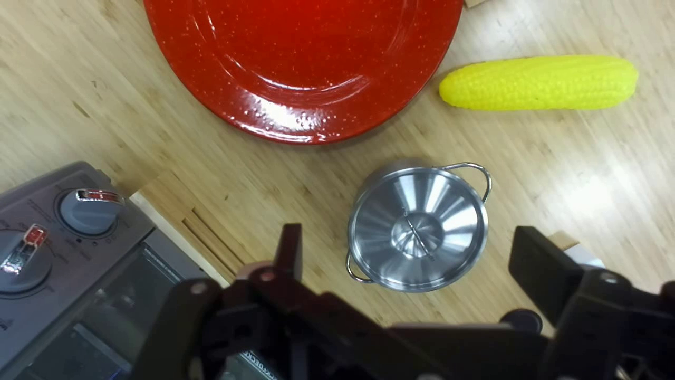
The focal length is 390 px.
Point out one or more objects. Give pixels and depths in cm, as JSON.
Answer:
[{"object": "red plate", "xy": [306, 60], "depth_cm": 34.0}, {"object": "lid", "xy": [422, 233], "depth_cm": 33.1}]

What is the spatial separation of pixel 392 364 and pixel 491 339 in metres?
0.032

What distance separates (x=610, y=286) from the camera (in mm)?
112

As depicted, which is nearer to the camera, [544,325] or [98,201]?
[98,201]

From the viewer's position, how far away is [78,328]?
0.359 meters

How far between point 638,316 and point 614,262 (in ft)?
1.172

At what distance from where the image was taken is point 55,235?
25.1cm

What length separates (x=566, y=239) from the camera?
39.7cm

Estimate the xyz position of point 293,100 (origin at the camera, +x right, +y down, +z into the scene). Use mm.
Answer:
(-40, -82, 347)

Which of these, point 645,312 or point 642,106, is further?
point 642,106

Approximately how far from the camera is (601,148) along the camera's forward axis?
1.191 ft

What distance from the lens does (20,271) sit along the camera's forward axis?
0.220 m

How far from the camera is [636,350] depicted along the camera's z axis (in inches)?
4.52

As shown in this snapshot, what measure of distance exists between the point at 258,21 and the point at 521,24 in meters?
0.224

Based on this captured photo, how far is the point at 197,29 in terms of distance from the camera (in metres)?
0.327

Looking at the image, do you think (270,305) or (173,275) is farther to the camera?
(173,275)

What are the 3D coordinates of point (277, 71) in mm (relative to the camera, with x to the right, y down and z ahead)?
(-54, -107, 343)

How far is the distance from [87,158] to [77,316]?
19.7 cm
